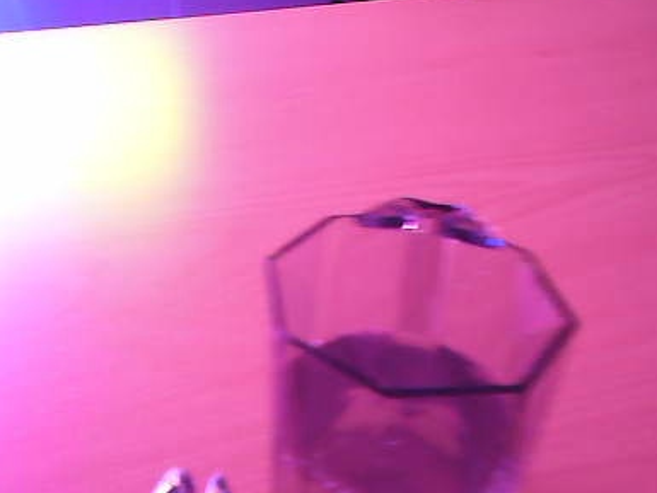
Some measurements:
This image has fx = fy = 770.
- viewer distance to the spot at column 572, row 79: 63 cm
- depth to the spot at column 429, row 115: 55 cm
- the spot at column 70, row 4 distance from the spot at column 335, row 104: 141 cm
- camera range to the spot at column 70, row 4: 175 cm
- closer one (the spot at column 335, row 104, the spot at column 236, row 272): the spot at column 236, row 272
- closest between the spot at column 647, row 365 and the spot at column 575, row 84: the spot at column 647, row 365
